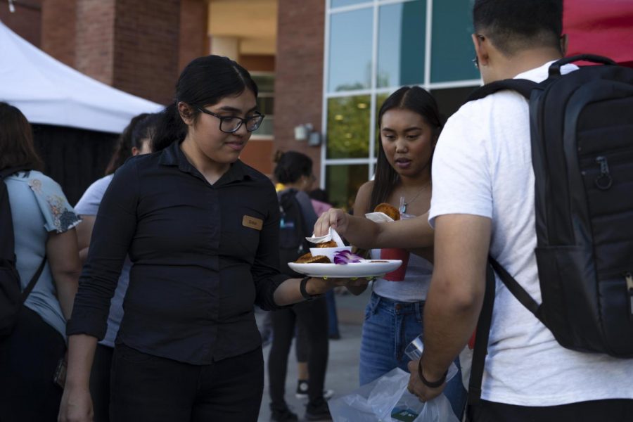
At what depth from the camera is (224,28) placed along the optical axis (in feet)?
83.1

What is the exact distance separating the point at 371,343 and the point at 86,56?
1089cm

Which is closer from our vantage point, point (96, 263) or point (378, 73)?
point (96, 263)

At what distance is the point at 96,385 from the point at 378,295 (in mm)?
1320

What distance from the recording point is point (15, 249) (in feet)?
9.51

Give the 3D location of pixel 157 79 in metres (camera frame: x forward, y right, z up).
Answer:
(12.72, -2.77, 2.30)

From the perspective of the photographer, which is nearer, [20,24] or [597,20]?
[597,20]

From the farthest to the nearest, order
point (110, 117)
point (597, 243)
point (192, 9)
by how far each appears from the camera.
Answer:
point (192, 9)
point (110, 117)
point (597, 243)

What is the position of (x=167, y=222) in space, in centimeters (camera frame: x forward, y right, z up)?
(241, -49, -4)

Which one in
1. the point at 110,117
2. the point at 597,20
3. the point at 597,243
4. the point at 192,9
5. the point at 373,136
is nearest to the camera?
the point at 597,243

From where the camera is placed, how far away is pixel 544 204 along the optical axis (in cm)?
175

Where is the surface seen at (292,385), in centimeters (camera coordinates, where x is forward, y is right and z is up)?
(692, -23, -165)

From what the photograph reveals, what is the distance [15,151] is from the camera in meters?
3.03

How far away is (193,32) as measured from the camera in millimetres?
21781

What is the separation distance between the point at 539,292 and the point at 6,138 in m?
2.27

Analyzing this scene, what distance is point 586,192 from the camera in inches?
66.6

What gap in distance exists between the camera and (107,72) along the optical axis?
1220cm

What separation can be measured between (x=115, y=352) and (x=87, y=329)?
0.47ft

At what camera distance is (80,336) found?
7.87 feet

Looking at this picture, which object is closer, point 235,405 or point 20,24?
point 235,405

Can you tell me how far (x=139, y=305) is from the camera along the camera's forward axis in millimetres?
2422

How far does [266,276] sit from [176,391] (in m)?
0.58

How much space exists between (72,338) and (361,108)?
11913 millimetres
